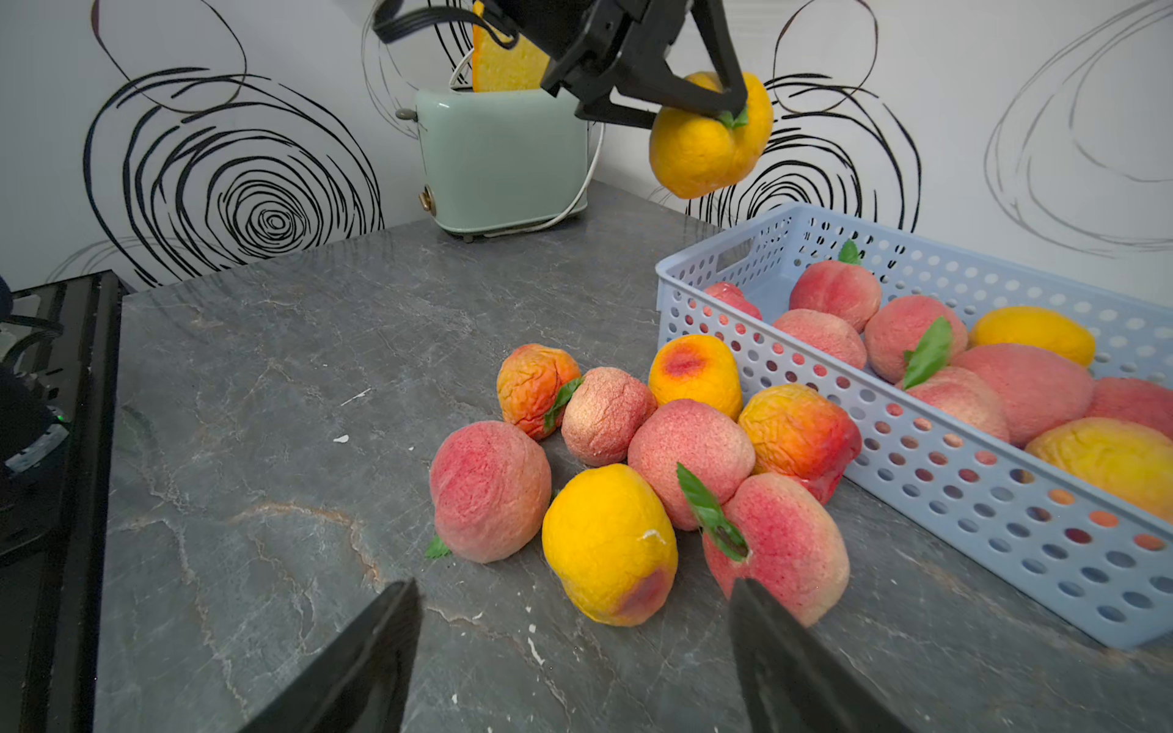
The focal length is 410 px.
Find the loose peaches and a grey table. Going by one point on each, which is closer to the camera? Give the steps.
Loose peaches: at (487, 488), depth ≈ 20.5 cm
Grey table: at (253, 381), depth ≈ 36.2 cm
Comparison: 20.5 < 36.2
Closer: loose peaches
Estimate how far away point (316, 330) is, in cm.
42.2
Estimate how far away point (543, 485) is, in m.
0.234
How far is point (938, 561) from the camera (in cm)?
24.7
